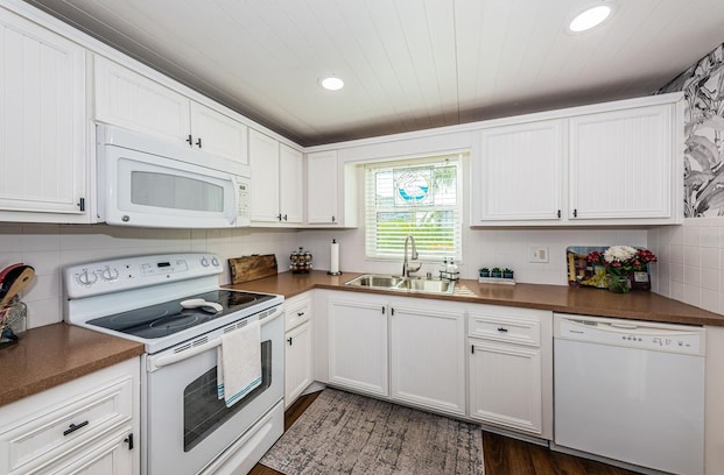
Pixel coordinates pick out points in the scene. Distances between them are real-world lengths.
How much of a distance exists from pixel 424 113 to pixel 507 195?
3.07ft

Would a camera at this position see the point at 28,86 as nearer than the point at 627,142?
Yes

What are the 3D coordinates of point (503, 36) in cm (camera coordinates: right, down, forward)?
(70, -100, 141)

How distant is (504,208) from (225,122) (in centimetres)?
205

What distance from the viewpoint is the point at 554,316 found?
5.51 feet

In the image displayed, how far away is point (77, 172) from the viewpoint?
1.21 metres

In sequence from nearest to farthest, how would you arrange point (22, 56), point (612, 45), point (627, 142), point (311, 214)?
1. point (22, 56)
2. point (612, 45)
3. point (627, 142)
4. point (311, 214)

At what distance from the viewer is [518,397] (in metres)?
1.76

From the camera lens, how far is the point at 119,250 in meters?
1.62

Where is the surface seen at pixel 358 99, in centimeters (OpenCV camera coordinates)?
(-3, -101, 208)

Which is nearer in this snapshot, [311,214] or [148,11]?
[148,11]

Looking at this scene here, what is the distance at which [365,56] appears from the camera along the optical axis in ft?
5.15

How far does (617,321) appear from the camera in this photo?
1543 millimetres

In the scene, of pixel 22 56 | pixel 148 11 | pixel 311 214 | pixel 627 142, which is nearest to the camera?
pixel 22 56

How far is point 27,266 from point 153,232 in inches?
23.7

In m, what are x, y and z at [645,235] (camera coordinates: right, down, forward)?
(2.06, -0.01, 2.05)

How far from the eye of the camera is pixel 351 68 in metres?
1.67

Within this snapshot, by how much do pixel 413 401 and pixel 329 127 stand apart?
2.37m

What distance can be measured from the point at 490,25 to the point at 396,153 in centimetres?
116

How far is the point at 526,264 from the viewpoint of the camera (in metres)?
2.31

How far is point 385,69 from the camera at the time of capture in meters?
1.69

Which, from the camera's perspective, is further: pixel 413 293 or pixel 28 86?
pixel 413 293

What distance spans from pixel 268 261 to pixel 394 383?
155cm
